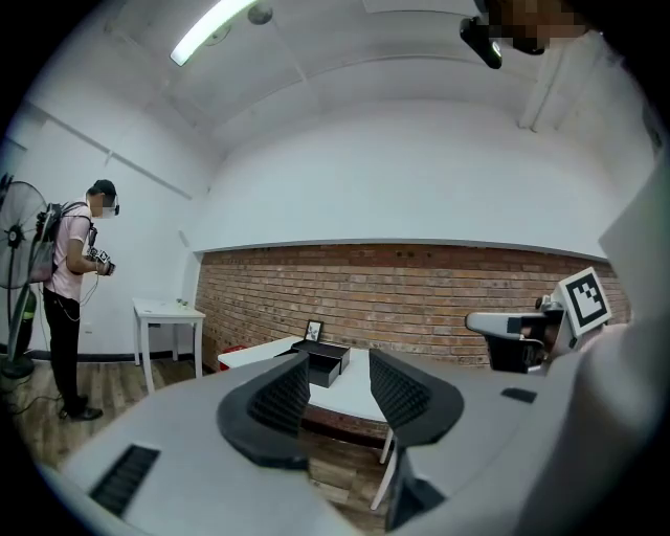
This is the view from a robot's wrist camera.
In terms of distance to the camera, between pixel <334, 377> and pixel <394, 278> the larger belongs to pixel <394, 278>.
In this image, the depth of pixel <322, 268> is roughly 1.131 m.
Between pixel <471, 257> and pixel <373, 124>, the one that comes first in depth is pixel <471, 257>.
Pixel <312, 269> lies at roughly 1.154 m from the camera.
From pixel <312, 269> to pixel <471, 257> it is 1.090 m.
